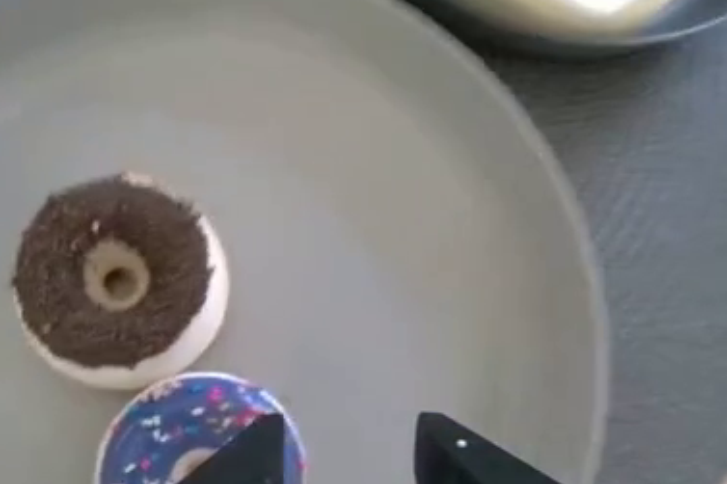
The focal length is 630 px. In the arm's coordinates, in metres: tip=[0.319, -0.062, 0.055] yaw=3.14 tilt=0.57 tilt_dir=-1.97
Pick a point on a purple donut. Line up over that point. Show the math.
Purple donut: pixel (193, 411)
Going straight down, the gripper lands at: (261, 440)
Gap right in the picture: about -0.020 m
Gap up in the picture: about 0.006 m
Picture right, in the arm's axes = (cos(yaw), sin(yaw)) = (cos(3.14), sin(3.14)) = (-1.000, 0.002)
Picture up, in the arm's axes = (-sin(yaw), cos(yaw)) = (-0.002, -1.000)
Move = gap right * picture right + gap up * picture up = -0.020 * (-1.000, 0.002) + 0.006 * (-0.002, -1.000) = (0.020, -0.006) m
Goal = tip + move = (0.319, -0.062) + (0.020, -0.006) = (0.339, -0.068) m
Distance to move = sqrt(0.020^2 + (-0.006)^2) = 0.021 m
Lined up already (within 0.02 m)? 0.021 >= 0.02, so no
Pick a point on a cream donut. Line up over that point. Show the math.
Cream donut: pixel (120, 284)
Going straight down, the gripper lands at: (261, 440)
Gap right in the picture: about -0.038 m
Gap up in the picture: about 0.035 m
Picture right, in the arm's axes = (cos(yaw), sin(yaw)) = (cos(3.14), sin(3.14)) = (-1.000, 0.002)
Picture up, in the arm's axes = (-sin(yaw), cos(yaw)) = (-0.002, -1.000)
Move = gap right * picture right + gap up * picture up = -0.038 * (-1.000, 0.002) + 0.035 * (-0.002, -1.000) = (0.038, -0.035) m
Goal = tip + move = (0.319, -0.062) + (0.038, -0.035) = (0.357, -0.097) m
Distance to move = sqrt(0.038^2 + (-0.035)^2) = 0.052 m
Lined up already (within 0.02 m)? 0.052 >= 0.02, so no
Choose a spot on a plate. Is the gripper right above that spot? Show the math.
Plate: pixel (278, 93)
Going straight down, the gripper lands at: (261, 440)
Gap right in the picture: about 0.004 m
Gap up in the picture: about 0.097 m
Picture right, in the arm's axes = (cos(yaw), sin(yaw)) = (cos(3.14), sin(3.14)) = (-1.000, 0.002)
Picture up, in the arm's axes = (-sin(yaw), cos(yaw)) = (-0.002, -1.000)
Move = gap right * picture right + gap up * picture up = 0.004 * (-1.000, 0.002) + 0.097 * (-0.002, -1.000) = (-0.004, -0.097) m
Goal = tip + move = (0.319, -0.062) + (-0.004, -0.097) = (0.315, -0.159) m
Distance to move = sqrt((-0.004)^2 + (-0.097)^2) = 0.097 m
Lined up (within 0.02 m)? 0.097 >= 0.02, so no
